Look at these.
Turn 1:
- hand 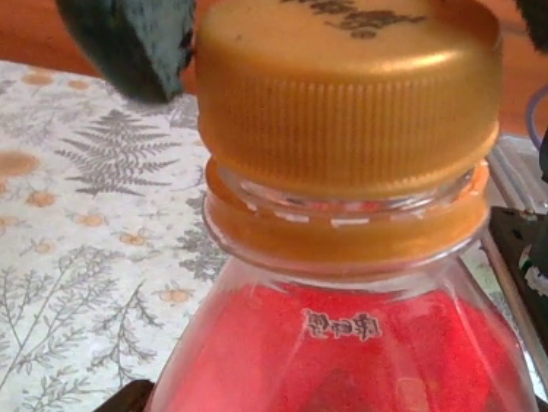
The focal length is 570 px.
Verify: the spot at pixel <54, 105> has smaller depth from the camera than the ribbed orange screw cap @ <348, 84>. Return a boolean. false
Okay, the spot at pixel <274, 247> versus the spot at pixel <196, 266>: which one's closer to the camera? the spot at pixel <274, 247>
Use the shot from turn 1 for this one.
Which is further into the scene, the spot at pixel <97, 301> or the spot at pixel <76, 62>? the spot at pixel <76, 62>
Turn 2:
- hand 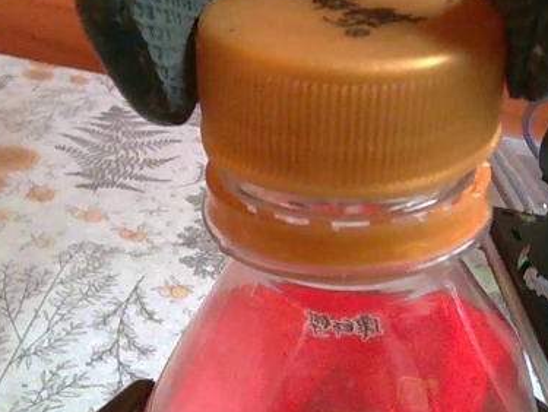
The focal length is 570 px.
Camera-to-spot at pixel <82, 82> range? roughly 59.3 cm
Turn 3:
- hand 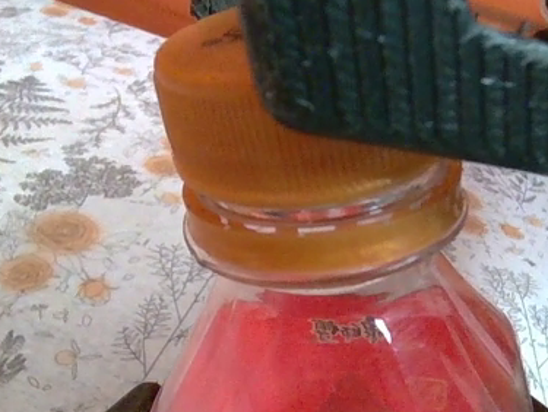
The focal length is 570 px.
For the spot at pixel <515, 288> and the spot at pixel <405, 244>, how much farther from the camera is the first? roughly 34.3 cm
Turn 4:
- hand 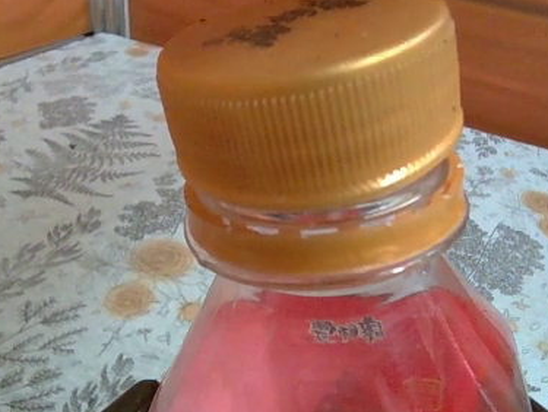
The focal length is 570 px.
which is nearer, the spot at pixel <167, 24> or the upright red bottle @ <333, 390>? the upright red bottle @ <333, 390>
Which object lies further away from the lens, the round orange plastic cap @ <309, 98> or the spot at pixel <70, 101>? the spot at pixel <70, 101>
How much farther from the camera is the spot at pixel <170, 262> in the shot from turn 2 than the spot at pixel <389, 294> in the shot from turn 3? 31.0 cm
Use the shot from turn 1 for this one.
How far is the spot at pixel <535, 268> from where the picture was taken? roughly 39.6 cm
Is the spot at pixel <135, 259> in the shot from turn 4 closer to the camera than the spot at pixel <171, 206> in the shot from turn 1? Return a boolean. true
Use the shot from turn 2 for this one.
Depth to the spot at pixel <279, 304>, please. roughly 6.0 cm
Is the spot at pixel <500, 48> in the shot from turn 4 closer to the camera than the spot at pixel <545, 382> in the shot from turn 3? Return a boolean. false
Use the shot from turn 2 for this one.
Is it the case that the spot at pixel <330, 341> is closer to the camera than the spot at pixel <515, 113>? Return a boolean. true
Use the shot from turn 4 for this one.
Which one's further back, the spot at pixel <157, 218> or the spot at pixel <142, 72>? the spot at pixel <142, 72>
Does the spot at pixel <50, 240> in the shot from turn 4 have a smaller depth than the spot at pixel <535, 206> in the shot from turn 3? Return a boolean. true
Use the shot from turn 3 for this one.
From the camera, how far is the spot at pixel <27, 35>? roughly 58.3 cm
